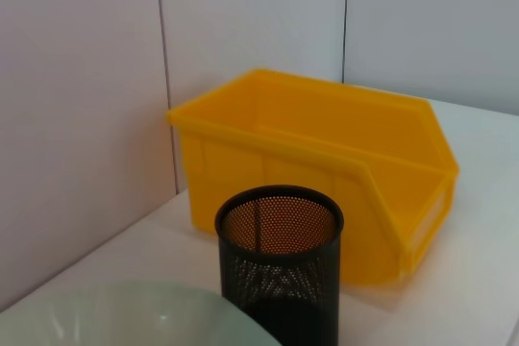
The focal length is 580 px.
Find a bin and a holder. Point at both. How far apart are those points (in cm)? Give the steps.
Bin: at (317, 163), depth ≈ 42.6 cm
Holder: at (280, 264), depth ≈ 34.1 cm
Difference across the image ≈ 5.7 cm
Depth difference = 42.6 − 34.1 = 8.5 cm
Total distance = √(difference across the image² + depth difference²) = √(5.7² + 8.5²) = 10.2 cm
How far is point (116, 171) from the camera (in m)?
0.505
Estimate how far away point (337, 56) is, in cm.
89.7
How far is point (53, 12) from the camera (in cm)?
41.7
